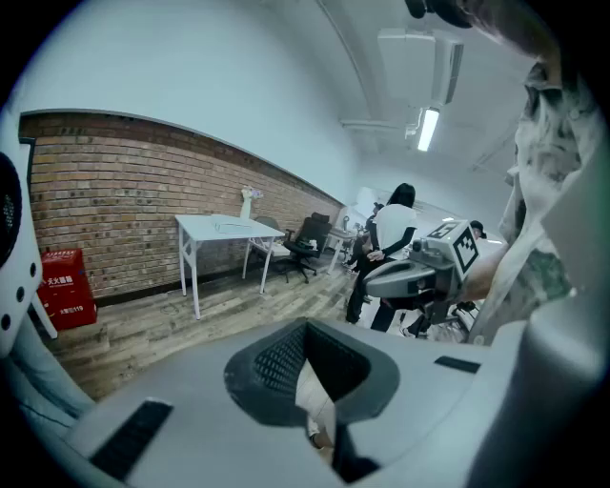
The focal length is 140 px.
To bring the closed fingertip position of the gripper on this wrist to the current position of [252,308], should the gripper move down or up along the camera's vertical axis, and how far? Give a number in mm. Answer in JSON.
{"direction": "down", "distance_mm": 586}

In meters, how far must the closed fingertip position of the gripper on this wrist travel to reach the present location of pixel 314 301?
1.785

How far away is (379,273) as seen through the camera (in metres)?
0.235

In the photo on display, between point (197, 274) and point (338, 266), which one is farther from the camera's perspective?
point (338, 266)

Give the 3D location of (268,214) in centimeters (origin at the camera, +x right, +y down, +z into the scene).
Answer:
(-50.6, -42.0, 191.6)

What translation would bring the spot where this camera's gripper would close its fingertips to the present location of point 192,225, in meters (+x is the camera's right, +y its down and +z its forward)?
(-0.809, -0.197, 0.755)

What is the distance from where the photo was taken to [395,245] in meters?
1.101

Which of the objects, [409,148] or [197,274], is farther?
[409,148]

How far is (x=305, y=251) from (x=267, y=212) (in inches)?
30.80

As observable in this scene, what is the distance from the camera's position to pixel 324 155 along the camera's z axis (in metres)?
2.202

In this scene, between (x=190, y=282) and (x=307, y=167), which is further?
(x=307, y=167)

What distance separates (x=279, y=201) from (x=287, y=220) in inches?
14.98

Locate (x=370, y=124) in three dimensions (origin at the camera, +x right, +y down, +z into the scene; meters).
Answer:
(1.168, -2.186, 2.014)

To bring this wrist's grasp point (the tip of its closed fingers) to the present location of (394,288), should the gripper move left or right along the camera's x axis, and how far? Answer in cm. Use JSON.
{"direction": "right", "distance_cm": 11.5}

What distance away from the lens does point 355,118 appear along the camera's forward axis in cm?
205.0

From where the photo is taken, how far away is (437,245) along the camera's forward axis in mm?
188

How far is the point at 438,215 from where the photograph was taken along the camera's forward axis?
3.009m

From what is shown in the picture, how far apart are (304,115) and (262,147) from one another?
83.9 centimetres

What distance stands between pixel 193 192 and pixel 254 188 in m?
0.684

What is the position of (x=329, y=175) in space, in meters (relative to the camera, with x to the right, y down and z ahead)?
(0.457, -1.330, 2.569)

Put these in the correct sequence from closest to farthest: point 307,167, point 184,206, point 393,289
point 393,289, point 184,206, point 307,167

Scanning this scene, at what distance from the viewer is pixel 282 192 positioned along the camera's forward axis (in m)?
1.972

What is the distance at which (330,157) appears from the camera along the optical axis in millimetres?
2374

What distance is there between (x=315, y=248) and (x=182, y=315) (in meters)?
1.987

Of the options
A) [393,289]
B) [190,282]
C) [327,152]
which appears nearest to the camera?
[393,289]

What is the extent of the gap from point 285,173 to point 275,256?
1149mm

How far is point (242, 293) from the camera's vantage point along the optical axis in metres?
1.519
